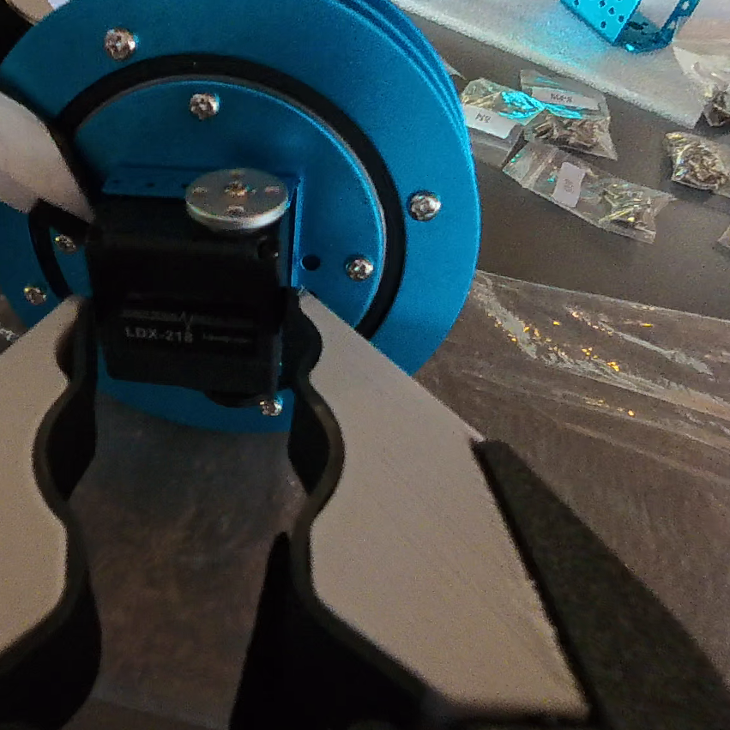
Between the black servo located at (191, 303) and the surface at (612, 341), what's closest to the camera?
black servo located at (191, 303)

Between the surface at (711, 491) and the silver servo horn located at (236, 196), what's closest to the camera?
silver servo horn located at (236, 196)

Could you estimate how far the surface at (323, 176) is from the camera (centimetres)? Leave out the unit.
14.8

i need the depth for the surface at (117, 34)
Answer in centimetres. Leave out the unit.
12.9

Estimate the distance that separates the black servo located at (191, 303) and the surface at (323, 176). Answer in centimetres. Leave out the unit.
4.0

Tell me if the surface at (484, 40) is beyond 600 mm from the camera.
No

